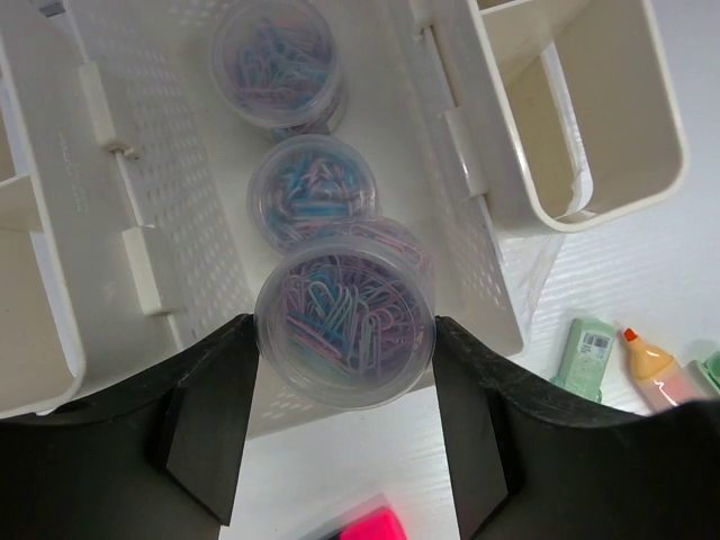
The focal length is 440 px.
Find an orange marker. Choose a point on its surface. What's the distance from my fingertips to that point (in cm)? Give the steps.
Where the fingertips would meet: pixel (345, 324), depth ≈ 14.9 cm
Orange marker: pixel (666, 385), depth ≈ 23.3 cm
Ahead = object depth − fingertip depth = 23.3 − 14.9 = 8.4 cm
Right of the fingertips ≈ 16.8 cm
Down from the fingertips ≈ 4.2 cm
Total distance = √(ahead² + right² + down²) = √(8.4² + 16.8² + 4.2²) = 19.2 cm
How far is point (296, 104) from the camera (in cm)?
20.0
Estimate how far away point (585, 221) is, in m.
0.119
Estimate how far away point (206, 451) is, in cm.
9.9
